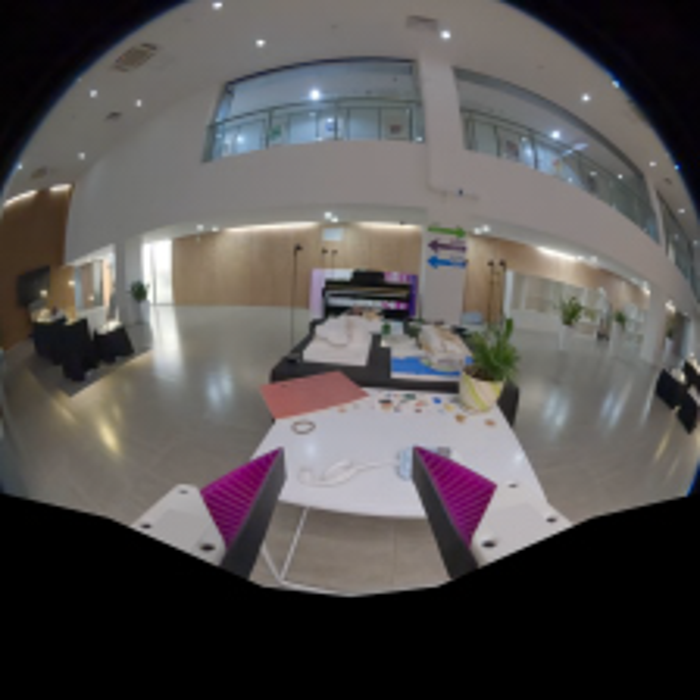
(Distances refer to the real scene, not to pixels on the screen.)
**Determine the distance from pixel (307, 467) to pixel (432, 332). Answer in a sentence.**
Measured point to point, pixel (307, 467) and pixel (432, 332) are 128 cm apart.

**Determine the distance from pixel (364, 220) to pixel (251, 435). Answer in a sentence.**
Measured point to point, pixel (364, 220) and pixel (251, 435) are 468 cm apart.

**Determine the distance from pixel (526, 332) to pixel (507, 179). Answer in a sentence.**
Measured point to point, pixel (526, 332) and pixel (507, 179) are 359 cm apart.

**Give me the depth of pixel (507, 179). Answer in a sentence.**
From where the picture was taken, pixel (507, 179) is about 304 cm away.

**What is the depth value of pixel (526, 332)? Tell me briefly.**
Pixel (526, 332) sits 533 cm from the camera.

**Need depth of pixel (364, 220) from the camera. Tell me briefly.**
The camera is separated from pixel (364, 220) by 514 cm.

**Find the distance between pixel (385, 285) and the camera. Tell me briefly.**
The distance between the lens and pixel (385, 285) is 436 cm.

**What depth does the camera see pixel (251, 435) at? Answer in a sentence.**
Seen from the camera, pixel (251, 435) lies at a depth of 203 cm.

